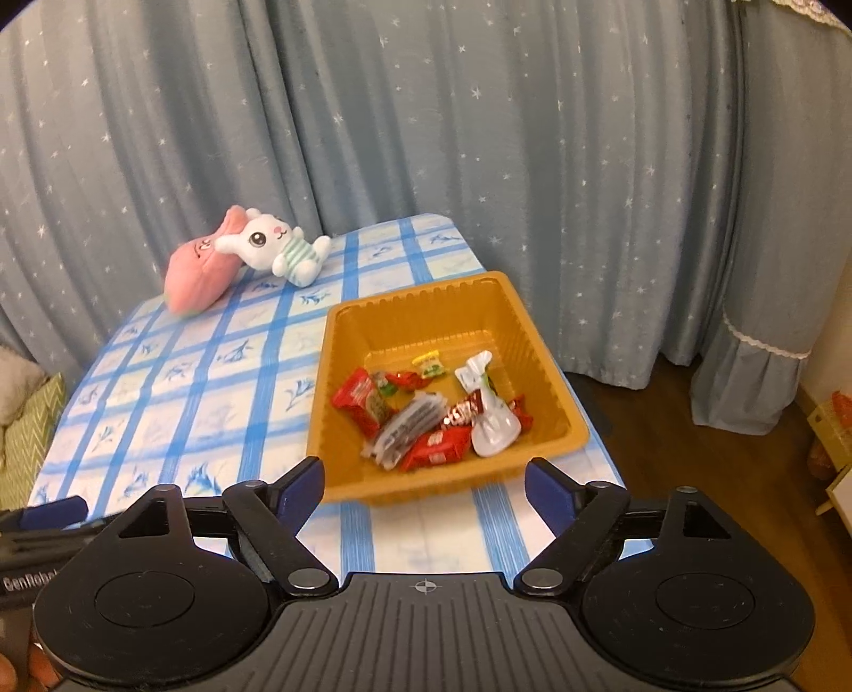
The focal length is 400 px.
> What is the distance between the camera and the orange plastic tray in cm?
It's roughly 47.7 centimeters from the lens.
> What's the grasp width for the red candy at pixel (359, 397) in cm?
The red candy at pixel (359, 397): about 3.6 centimeters.
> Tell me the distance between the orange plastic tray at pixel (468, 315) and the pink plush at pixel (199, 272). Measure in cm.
My estimate is 48.6 centimeters.
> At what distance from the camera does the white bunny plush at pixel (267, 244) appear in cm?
Around 60.1 centimeters.
